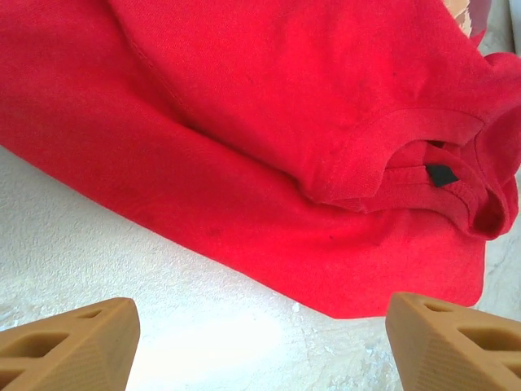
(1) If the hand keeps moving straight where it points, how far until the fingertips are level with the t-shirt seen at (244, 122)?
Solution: 0.075 metres ahead.
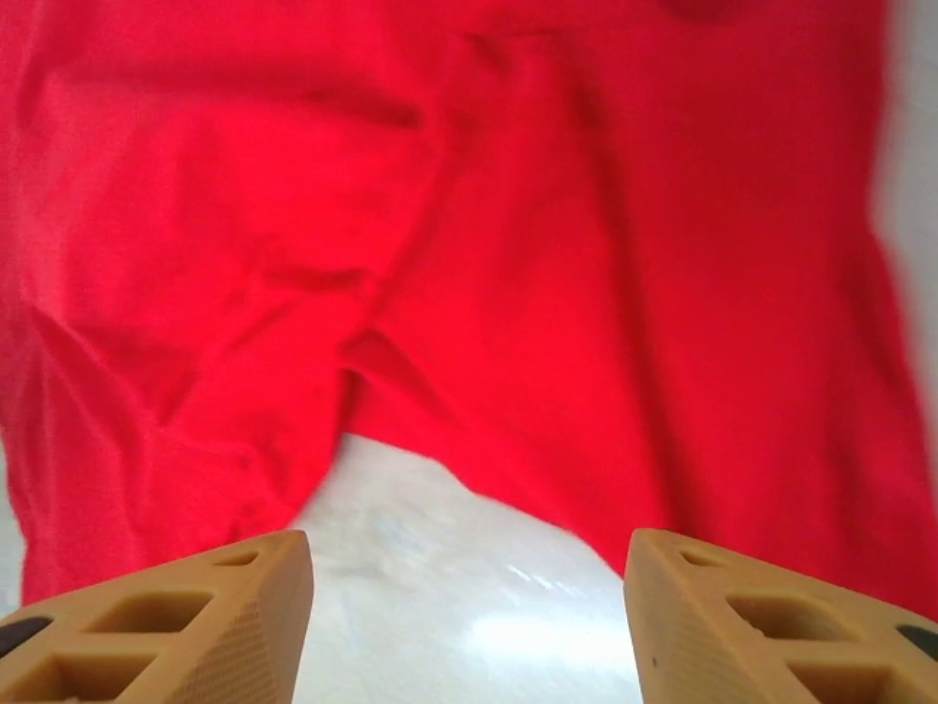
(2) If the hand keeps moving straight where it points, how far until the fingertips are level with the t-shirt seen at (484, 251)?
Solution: 0.134 metres ahead.
